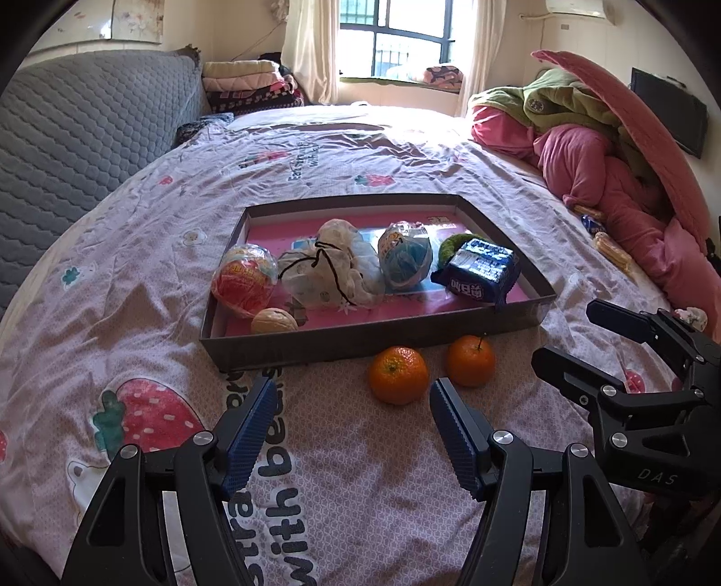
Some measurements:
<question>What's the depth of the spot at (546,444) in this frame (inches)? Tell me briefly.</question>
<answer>The spot at (546,444) is at a depth of 5.9 in.</answer>
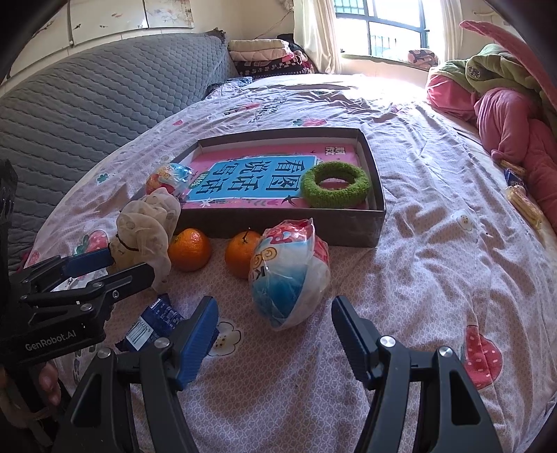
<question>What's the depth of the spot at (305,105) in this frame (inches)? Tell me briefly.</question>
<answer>The spot at (305,105) is at a depth of 20.0 in.</answer>
